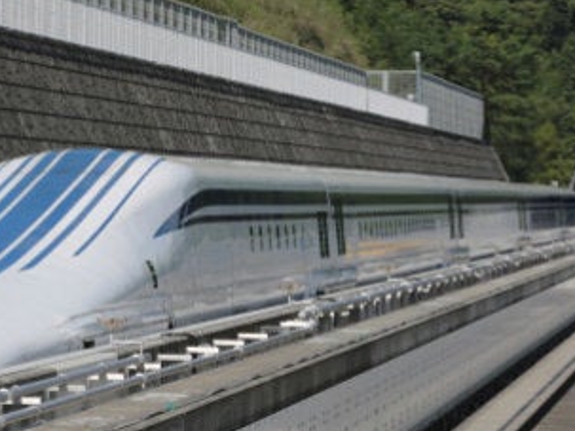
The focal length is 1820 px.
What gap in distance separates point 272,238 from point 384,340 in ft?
35.4

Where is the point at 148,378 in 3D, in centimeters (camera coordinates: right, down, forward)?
(-128, 150, 1672)

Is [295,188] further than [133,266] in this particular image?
Yes

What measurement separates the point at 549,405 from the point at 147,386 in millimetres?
18857

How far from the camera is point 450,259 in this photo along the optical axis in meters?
58.7

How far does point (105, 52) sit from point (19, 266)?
32.4 meters

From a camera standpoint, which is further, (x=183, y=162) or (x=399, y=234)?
(x=399, y=234)

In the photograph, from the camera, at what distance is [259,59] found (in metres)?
76.9

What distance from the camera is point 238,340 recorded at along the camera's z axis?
22.8 metres

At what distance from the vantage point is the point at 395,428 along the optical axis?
25.3m

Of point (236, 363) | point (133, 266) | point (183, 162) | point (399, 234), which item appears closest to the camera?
point (236, 363)

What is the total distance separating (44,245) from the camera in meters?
23.4

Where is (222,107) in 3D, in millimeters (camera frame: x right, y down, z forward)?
(-2321, -3892, 65512)

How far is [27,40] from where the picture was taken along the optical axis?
48227 millimetres

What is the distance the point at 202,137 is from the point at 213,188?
3233 centimetres

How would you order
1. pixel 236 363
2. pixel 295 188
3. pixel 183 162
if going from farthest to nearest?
pixel 295 188, pixel 183 162, pixel 236 363

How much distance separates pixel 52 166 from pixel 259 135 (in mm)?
42397

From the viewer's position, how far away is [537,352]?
45315 mm

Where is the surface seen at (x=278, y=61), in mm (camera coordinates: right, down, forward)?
(-420, -6749, 80097)

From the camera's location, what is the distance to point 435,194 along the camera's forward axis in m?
55.1

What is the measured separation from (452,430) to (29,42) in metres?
21.6

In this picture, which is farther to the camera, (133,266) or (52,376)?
(133,266)

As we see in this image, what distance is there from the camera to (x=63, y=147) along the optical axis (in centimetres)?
4828
